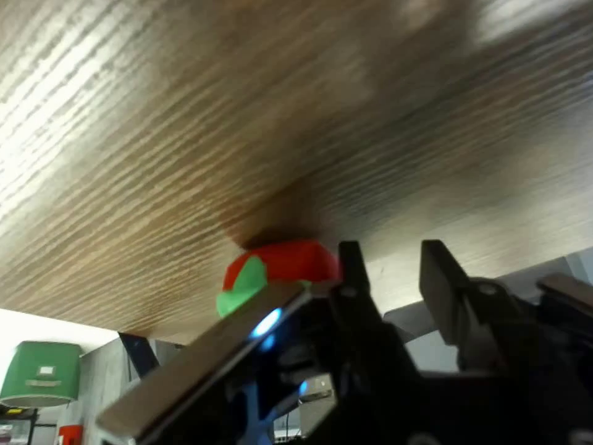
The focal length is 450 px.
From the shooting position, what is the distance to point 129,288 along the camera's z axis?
0.219 meters

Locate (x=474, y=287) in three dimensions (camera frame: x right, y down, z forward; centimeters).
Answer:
(5.1, 1.9, 12.8)

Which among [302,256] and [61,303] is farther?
[61,303]

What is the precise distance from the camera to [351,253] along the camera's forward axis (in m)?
0.153

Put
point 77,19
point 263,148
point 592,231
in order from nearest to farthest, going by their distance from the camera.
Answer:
point 77,19 → point 263,148 → point 592,231

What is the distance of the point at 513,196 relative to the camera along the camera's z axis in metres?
0.169

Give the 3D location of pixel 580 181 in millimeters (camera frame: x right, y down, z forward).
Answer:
(105, -15, 162)

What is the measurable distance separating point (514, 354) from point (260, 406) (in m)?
0.061

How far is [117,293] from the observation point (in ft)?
0.732

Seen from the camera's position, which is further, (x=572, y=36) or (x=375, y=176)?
(x=375, y=176)

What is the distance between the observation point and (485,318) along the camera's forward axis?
11.1 cm

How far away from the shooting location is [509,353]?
9.3 cm

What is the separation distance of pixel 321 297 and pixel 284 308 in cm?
1.3

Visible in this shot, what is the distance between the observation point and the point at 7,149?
13.0 centimetres

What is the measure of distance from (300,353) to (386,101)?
0.074 meters

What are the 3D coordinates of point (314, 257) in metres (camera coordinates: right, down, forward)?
(0.007, 0.013, 0.168)

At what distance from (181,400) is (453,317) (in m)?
0.080

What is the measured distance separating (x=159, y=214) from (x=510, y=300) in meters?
0.118

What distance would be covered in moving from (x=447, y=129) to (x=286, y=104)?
4.9 cm

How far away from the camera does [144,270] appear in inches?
8.01

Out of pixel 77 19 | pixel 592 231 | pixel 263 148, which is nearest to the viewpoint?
pixel 77 19

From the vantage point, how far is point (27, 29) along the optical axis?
9.9 centimetres

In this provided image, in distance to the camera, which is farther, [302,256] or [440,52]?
[302,256]
